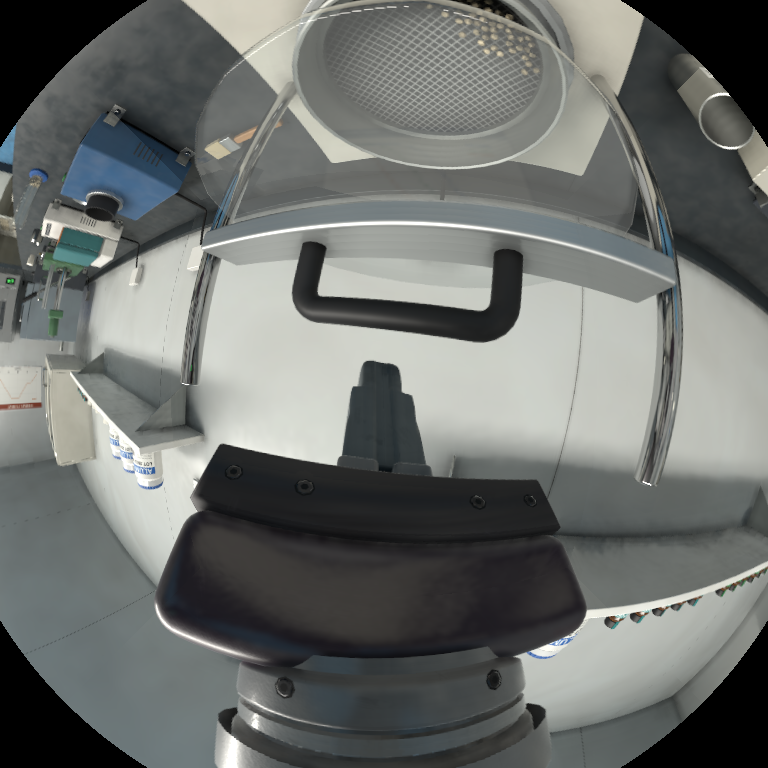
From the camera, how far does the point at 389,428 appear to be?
99 mm

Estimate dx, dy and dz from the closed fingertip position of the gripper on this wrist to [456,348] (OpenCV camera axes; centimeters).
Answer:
(12.0, -5.7, 27.0)

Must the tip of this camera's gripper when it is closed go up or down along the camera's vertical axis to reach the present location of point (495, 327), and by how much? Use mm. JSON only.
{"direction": "up", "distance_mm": 23}

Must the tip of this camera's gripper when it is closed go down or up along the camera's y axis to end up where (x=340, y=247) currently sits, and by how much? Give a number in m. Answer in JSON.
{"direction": "up", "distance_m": 0.073}

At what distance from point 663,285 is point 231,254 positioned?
0.803 feet

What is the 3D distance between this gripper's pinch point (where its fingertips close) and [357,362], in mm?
323

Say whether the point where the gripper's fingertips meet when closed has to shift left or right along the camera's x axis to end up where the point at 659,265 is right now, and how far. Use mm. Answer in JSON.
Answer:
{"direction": "right", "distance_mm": 124}

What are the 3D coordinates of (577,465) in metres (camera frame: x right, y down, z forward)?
(0.328, 0.138, 0.365)

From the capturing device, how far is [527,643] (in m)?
0.031

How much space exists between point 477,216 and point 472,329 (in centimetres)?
4.7

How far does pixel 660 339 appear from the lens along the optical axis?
82 millimetres

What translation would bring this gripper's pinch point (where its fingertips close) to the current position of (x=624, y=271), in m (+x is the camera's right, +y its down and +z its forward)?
(0.108, -0.049, -0.076)

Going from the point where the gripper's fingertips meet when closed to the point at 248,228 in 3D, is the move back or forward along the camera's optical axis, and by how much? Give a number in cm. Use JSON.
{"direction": "back", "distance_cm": 3.1}

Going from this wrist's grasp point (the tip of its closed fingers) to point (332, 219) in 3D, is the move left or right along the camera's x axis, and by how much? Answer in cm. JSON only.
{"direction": "left", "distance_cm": 2.0}

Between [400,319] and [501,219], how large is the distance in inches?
2.39

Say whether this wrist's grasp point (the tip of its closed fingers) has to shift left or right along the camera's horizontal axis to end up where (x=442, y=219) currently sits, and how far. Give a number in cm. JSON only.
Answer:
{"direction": "right", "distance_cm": 2.7}

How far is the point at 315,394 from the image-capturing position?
49.6cm

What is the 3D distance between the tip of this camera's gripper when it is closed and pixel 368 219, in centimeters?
8.7

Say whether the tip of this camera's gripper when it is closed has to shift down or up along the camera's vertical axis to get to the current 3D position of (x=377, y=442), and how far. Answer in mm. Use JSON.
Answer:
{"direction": "down", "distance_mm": 20}

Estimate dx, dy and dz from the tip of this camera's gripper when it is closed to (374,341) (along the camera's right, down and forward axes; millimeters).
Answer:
(-12, -73, 308)
